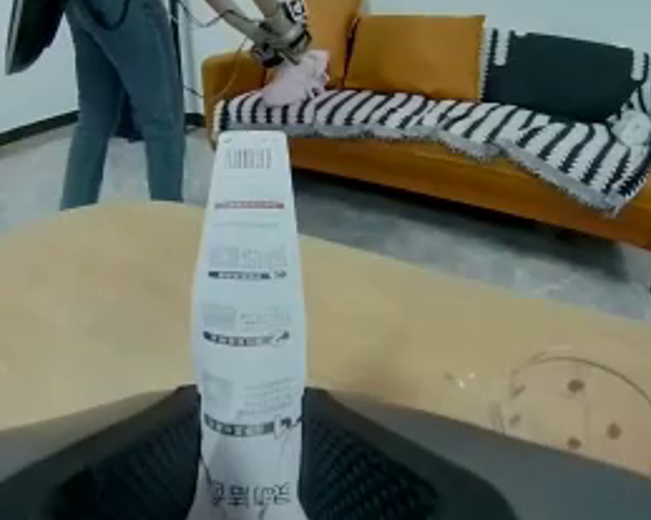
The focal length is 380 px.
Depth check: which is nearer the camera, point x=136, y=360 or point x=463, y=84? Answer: point x=136, y=360
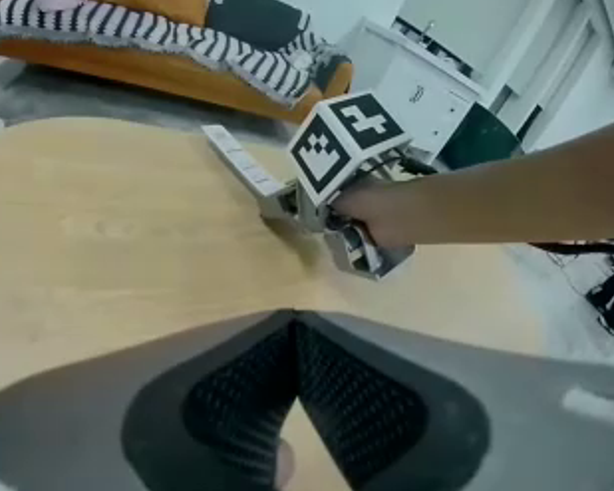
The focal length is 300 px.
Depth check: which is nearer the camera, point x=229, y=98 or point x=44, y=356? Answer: point x=44, y=356
